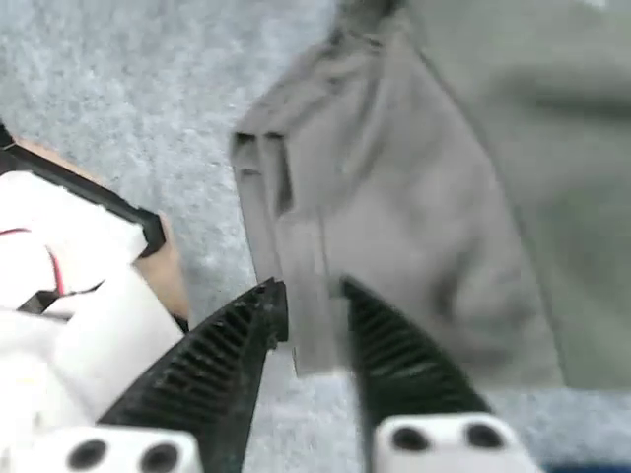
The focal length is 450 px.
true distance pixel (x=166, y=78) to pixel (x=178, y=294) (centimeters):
8.8
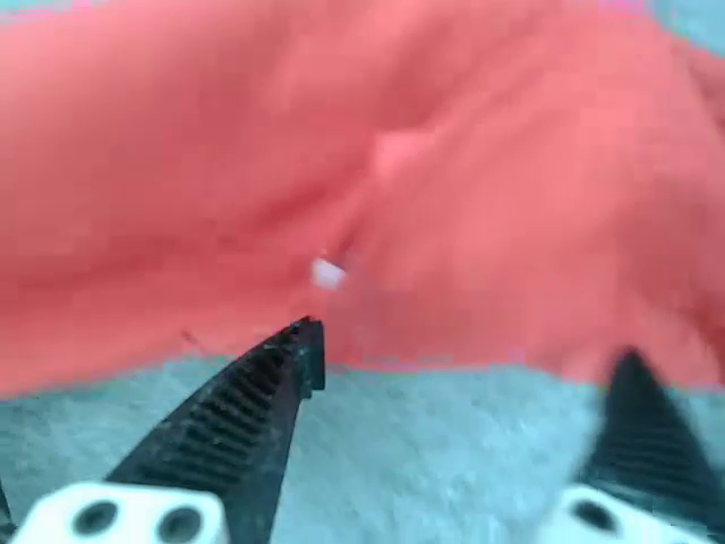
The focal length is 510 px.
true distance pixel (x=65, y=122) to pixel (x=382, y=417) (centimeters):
15.3
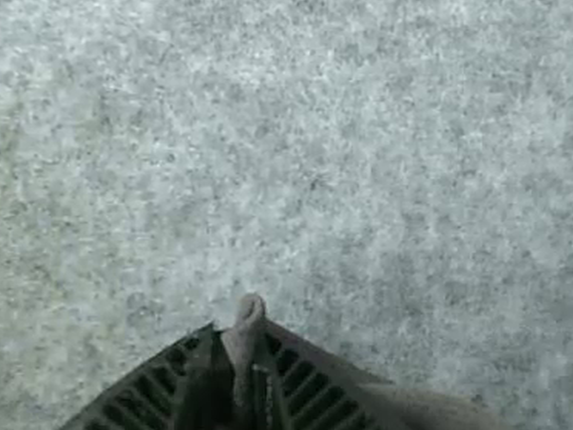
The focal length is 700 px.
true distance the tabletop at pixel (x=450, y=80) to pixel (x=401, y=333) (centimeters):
5.1
